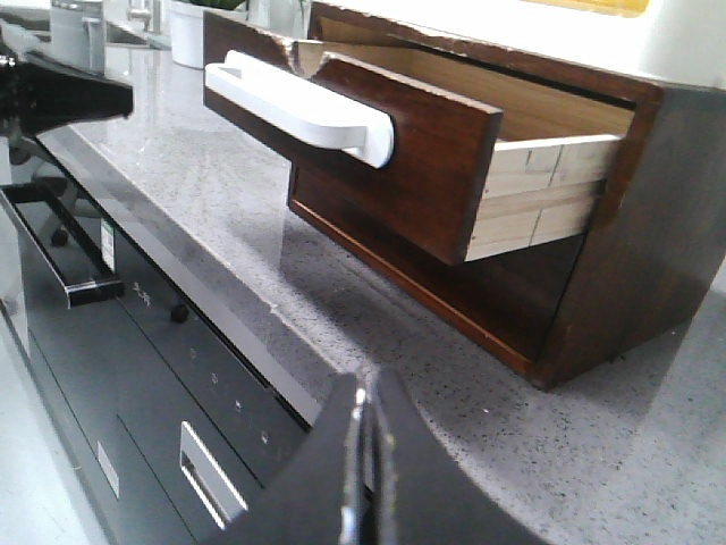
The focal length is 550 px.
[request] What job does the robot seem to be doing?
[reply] It seems to be opening or closing the drawer of a small wooden cabinet.
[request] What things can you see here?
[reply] A small wooden cabinet with a drawer, a speckled countertop, an oven-like front with a handle, a white pot and dark gripper fingers.
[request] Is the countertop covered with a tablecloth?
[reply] No, it's bare.
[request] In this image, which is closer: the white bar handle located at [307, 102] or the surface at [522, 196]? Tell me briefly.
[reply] Closer: the surface at [522, 196]
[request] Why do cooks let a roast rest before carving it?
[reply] Resting helps the meat hold on to its juices when it is cut.
